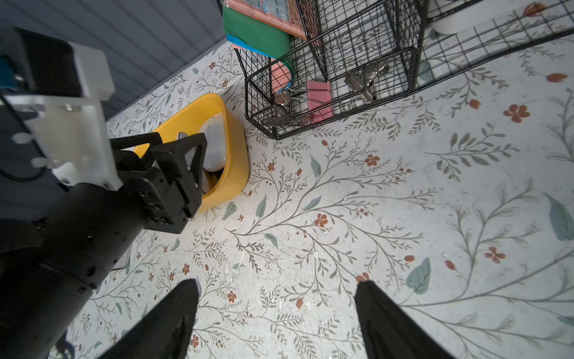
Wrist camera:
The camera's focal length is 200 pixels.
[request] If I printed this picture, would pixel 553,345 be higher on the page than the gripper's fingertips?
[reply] No.
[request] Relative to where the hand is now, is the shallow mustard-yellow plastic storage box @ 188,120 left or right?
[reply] That's left.
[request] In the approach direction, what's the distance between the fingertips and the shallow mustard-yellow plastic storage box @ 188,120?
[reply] Approximately 29.0 cm.
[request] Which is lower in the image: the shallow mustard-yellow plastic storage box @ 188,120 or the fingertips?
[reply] In the image, the fingertips appear lower than the shallow mustard-yellow plastic storage box @ 188,120.
